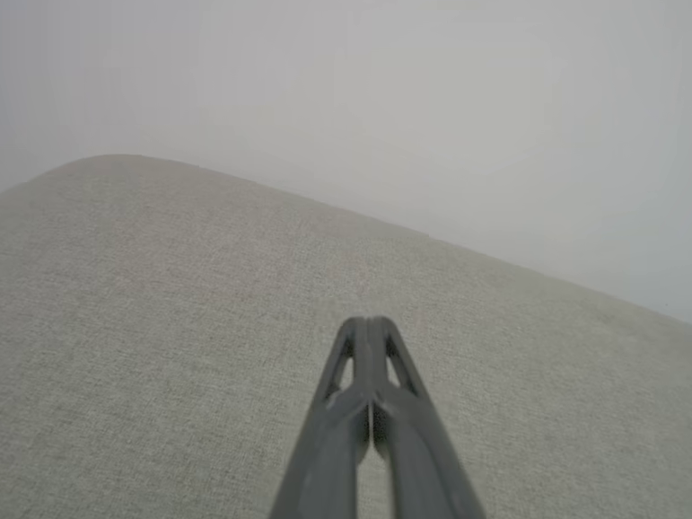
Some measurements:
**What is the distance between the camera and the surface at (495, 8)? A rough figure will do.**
The distance from the camera to the surface at (495, 8) is 51 centimeters.

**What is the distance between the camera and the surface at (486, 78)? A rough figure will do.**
The distance from the camera to the surface at (486, 78) is 56 centimeters.

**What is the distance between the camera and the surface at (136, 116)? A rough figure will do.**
The distance from the camera to the surface at (136, 116) is 64 centimeters.

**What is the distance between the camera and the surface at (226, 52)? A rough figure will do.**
The distance from the camera to the surface at (226, 52) is 59 centimeters.

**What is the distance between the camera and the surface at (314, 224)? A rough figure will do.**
The distance from the camera to the surface at (314, 224) is 44 centimeters.

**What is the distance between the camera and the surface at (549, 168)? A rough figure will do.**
The distance from the camera to the surface at (549, 168) is 62 centimeters.

